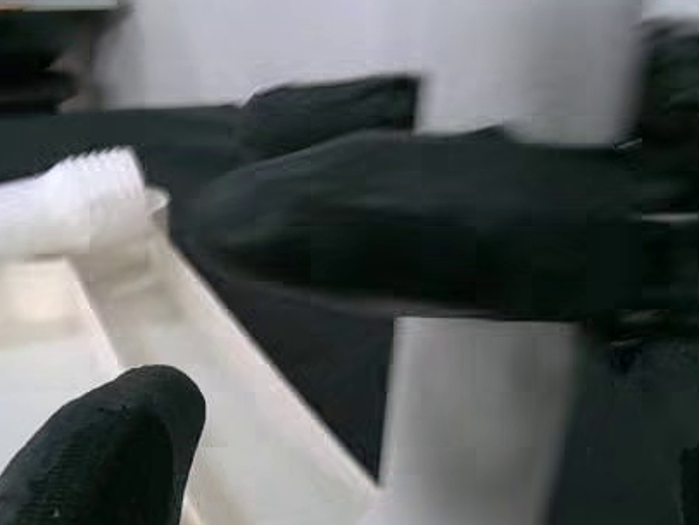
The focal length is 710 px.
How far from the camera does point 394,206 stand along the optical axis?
3.16 inches

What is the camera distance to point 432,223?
0.081m

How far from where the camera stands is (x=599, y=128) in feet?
0.324

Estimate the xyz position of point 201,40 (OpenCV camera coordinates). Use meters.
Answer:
(-0.177, -0.265, 0.865)

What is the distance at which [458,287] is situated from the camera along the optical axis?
0.275 ft

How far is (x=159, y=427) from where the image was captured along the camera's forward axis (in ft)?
0.275

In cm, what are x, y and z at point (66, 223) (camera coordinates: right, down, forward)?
(-13.8, -1.8, 34.7)

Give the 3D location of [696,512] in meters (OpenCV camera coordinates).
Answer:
(0.040, 0.029, 0.077)

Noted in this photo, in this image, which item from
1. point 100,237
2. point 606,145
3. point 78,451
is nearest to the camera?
point 78,451

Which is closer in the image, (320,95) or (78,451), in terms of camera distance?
(78,451)

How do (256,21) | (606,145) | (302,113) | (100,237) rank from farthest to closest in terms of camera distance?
1. (256,21)
2. (100,237)
3. (302,113)
4. (606,145)

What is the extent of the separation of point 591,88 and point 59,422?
80mm

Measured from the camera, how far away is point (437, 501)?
0.437ft

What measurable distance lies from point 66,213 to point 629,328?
12.19 inches

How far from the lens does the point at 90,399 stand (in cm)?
8.2

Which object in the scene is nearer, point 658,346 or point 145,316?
point 658,346

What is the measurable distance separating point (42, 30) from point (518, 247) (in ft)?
3.324

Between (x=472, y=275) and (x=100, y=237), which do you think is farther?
(x=100, y=237)

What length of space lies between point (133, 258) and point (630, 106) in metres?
0.324

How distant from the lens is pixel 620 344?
0.096 m

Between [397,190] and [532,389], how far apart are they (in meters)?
0.056

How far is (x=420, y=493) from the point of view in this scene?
135 millimetres
